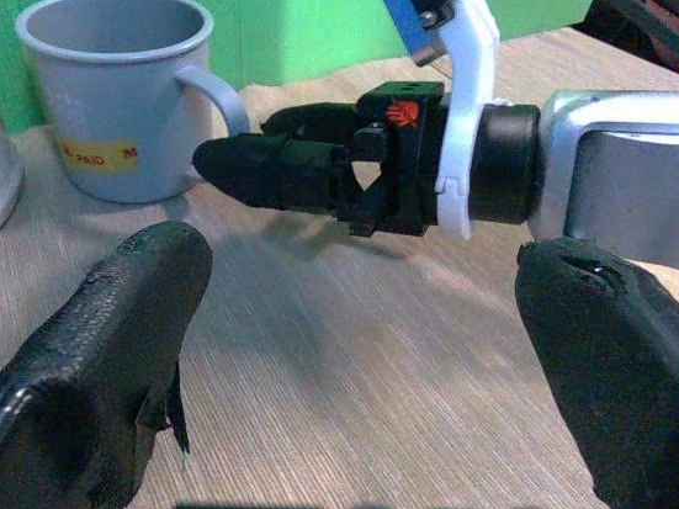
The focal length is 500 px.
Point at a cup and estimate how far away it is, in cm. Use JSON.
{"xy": [126, 83], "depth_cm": 20.0}
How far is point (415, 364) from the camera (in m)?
0.20
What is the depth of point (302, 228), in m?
0.25
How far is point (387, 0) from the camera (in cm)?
17.1
